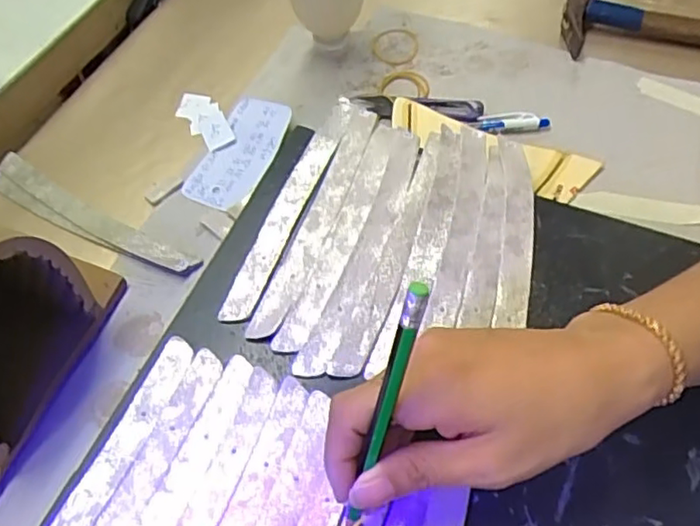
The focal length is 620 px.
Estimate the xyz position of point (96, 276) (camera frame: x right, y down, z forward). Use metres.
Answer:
(-0.171, 0.009, 0.415)

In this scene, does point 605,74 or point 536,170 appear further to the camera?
point 605,74

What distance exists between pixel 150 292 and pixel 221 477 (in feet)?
0.517

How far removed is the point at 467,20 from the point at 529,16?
2.37 inches

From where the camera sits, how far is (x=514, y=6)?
584 mm

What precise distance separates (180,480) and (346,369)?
102mm

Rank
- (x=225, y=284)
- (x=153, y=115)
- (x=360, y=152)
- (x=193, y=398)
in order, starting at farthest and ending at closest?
(x=153, y=115) → (x=360, y=152) → (x=225, y=284) → (x=193, y=398)

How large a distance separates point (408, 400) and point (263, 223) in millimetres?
182

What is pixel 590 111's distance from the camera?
1.643 feet

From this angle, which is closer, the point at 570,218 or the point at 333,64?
the point at 570,218

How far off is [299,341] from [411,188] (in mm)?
128

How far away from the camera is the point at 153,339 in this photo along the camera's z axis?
0.400 meters

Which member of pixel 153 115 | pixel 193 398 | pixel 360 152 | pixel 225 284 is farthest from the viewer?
pixel 153 115

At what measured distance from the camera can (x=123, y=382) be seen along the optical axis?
1.263ft

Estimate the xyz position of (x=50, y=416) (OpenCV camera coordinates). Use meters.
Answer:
(-0.183, 0.093, 0.376)

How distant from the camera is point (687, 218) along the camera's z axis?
1.452 ft

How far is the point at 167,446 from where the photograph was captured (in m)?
0.318

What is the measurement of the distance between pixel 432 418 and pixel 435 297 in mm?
121

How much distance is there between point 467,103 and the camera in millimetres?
500

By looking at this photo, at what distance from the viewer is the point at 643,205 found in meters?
0.450

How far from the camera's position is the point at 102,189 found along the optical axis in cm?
46.5

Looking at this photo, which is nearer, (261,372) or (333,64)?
(261,372)

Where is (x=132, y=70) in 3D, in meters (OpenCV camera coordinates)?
(-0.189, -0.167, 0.533)
